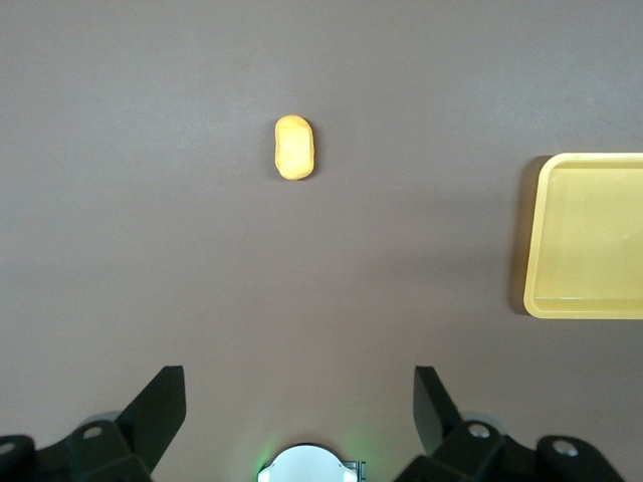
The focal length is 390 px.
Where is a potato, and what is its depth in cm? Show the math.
Position in the image: (294, 148)
Opposite edges: (295, 114), (295, 180)
Size in the image = 180 - 114 = 66 px
Physical size ~ 9.1 cm
Distance from the camera = focal length * physical size / size in the image = 390 * 9.1 / 66 = 53.8 cm
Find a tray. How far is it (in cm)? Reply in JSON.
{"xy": [536, 243], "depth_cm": 59.5}
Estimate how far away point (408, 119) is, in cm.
58.1
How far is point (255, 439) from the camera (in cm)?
71.6
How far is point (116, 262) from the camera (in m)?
0.652
